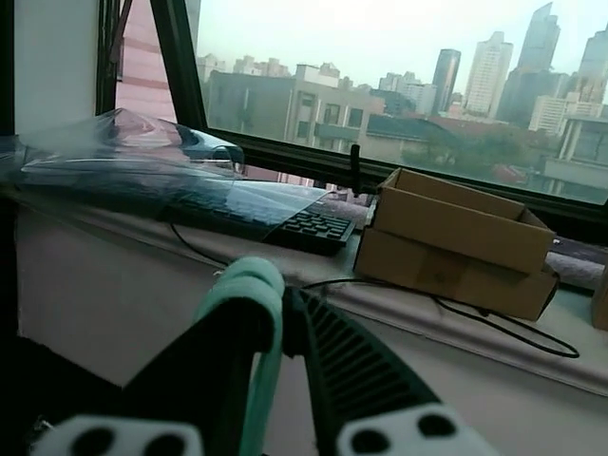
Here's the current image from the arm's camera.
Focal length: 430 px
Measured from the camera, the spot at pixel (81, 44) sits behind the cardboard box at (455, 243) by 0.247 m.
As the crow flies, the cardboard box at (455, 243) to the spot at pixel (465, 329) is 0.073 m.
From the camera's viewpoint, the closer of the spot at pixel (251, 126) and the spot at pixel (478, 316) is the spot at pixel (478, 316).
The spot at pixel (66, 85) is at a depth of 0.607 m.
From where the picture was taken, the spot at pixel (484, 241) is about 0.357 m away.
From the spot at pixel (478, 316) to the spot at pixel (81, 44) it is 0.619 m.
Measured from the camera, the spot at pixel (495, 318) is 0.375 m away.
